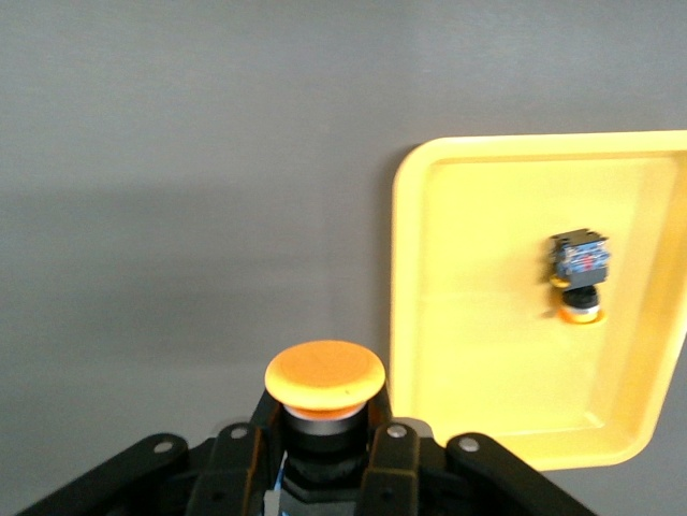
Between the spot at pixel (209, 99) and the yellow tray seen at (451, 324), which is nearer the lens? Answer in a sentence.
Between the spot at pixel (209, 99) and the yellow tray seen at (451, 324), the nearer to the camera turns out to be the spot at pixel (209, 99).
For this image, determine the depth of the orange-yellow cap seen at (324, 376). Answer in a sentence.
Looking through the camera, the orange-yellow cap seen at (324, 376) is about 13.2 cm away.
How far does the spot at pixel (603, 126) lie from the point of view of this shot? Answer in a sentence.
The spot at pixel (603, 126) is at a depth of 32.4 cm.
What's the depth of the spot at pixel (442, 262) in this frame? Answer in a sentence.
The camera sees the spot at pixel (442, 262) at a depth of 35.7 cm.
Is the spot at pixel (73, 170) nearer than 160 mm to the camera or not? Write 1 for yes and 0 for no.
0
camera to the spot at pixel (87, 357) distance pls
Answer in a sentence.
The camera is separated from the spot at pixel (87, 357) by 37.6 cm.
